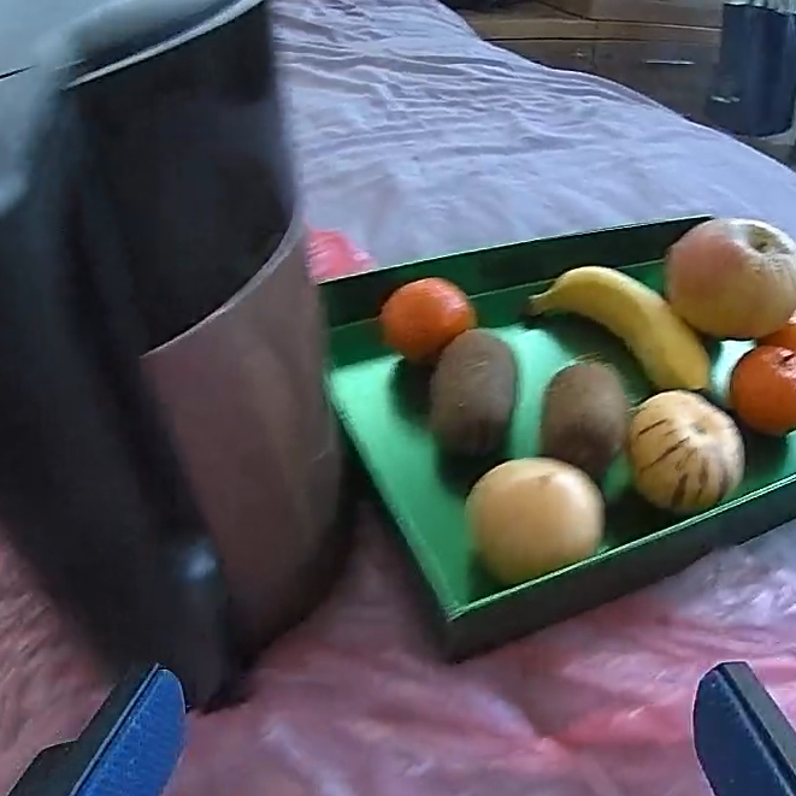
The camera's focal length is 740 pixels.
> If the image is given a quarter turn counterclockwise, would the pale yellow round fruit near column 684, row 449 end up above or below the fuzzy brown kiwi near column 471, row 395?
Above
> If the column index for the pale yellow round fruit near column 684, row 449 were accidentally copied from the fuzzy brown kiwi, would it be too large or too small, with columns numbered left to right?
Too small
